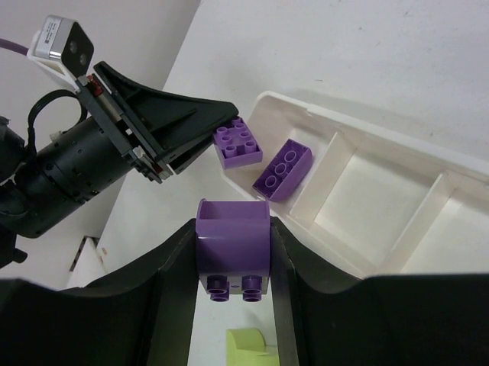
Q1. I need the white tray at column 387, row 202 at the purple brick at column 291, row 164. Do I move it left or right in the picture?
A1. left

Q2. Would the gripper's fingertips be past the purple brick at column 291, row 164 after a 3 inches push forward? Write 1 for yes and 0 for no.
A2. 0

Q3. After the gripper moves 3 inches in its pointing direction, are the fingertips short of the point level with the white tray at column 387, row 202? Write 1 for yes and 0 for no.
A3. 0

